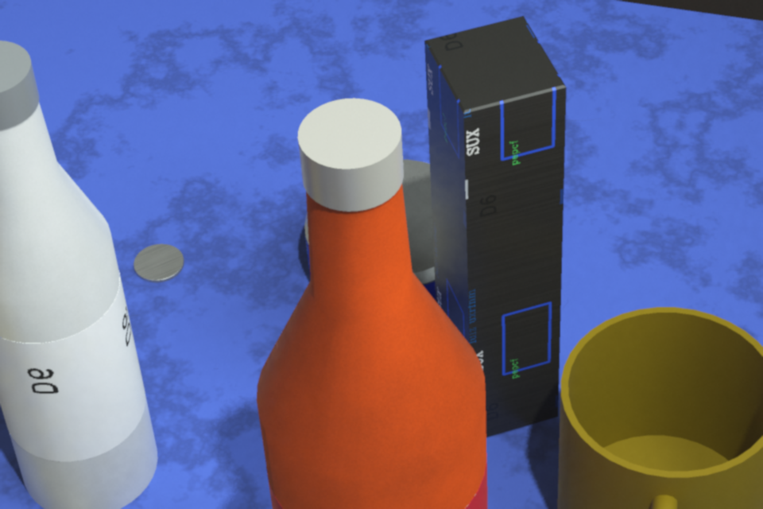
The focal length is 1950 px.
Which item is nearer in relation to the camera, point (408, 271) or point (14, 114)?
point (408, 271)

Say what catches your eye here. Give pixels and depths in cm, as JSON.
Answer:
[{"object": "box", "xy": [500, 210], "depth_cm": 76.6}, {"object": "coin", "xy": [158, 263], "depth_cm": 94.7}]

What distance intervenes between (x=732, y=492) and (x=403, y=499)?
181 millimetres

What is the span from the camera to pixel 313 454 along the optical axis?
2.041 ft

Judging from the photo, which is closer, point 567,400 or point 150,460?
point 567,400

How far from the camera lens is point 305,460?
2.049ft

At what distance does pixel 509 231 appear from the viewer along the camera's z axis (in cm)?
77.6

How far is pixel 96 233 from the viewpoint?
0.757m

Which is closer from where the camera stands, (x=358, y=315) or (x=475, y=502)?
(x=358, y=315)

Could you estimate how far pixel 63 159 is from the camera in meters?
1.005

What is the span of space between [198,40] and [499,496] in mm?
348

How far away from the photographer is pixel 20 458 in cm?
83.6

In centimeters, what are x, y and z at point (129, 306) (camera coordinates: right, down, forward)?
(-12.0, 2.5, 93.1)

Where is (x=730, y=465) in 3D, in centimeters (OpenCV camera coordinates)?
(13.3, 8.0, 74.4)

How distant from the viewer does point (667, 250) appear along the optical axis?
939 millimetres

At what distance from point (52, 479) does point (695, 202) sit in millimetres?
344

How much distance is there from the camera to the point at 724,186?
0.968 metres

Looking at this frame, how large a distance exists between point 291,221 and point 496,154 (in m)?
0.240
